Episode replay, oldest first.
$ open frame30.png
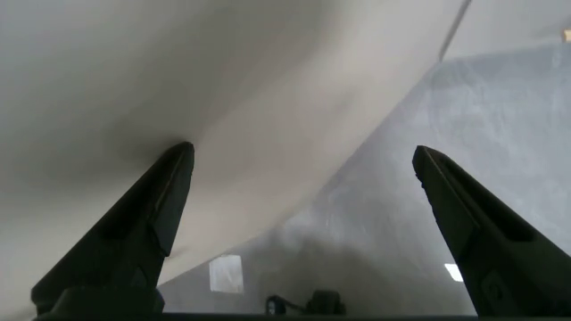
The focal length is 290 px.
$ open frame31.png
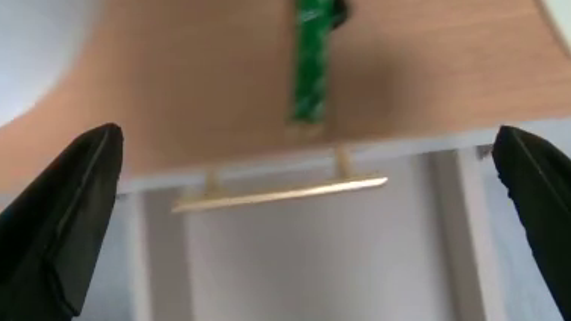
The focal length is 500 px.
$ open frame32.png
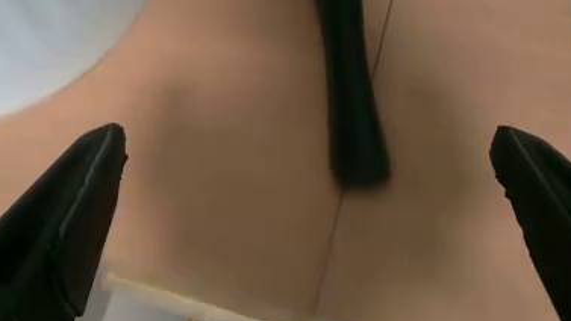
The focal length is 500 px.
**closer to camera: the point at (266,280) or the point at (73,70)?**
point at (266,280)

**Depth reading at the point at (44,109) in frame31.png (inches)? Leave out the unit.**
10

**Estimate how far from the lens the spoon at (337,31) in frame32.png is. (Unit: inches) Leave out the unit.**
8

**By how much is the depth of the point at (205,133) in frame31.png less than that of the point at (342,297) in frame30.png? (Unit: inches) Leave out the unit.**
17

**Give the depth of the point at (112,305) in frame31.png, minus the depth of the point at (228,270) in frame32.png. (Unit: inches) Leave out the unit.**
31

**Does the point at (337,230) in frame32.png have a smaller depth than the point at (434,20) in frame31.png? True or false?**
True

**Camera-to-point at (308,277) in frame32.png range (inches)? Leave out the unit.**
7

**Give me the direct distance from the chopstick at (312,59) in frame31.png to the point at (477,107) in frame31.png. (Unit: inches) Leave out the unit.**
3

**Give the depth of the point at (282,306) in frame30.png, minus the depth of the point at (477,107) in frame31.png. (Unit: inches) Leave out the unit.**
19

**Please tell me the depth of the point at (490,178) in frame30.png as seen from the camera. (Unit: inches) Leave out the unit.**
24

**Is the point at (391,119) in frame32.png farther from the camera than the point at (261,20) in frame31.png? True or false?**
False

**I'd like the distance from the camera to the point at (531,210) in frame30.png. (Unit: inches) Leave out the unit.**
23

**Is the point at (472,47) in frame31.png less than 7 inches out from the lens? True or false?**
False

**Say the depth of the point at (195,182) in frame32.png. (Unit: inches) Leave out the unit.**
8

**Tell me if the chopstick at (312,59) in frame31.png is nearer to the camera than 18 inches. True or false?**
True

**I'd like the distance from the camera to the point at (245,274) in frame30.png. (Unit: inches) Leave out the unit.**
30

